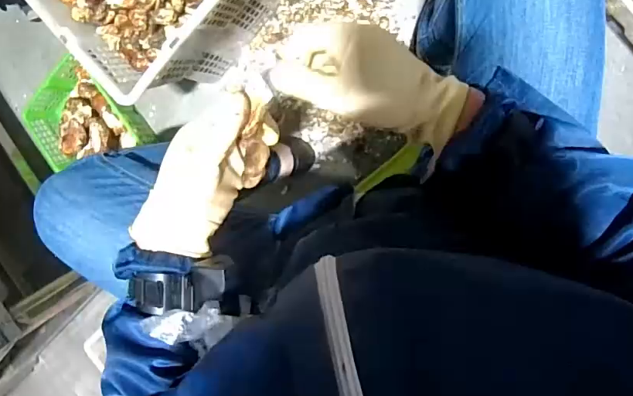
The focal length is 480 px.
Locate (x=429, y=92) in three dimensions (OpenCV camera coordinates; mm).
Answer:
(78, -72, 315)

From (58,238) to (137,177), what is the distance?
11.8 cm

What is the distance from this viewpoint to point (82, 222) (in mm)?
480

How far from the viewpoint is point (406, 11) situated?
0.804m

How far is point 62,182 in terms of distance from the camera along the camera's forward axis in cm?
48.9

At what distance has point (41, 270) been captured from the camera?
1.076 m

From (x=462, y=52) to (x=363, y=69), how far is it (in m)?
0.158

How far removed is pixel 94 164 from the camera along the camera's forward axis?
51.7 centimetres

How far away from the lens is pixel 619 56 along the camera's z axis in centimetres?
74.8

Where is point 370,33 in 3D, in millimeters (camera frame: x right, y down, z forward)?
(39, -118, 328)

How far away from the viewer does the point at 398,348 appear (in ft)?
0.618

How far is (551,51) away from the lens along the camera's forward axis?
0.345 metres

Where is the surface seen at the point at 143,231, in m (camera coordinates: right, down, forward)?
(-0.142, 0.028, 0.373)

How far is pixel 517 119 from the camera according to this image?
311 millimetres
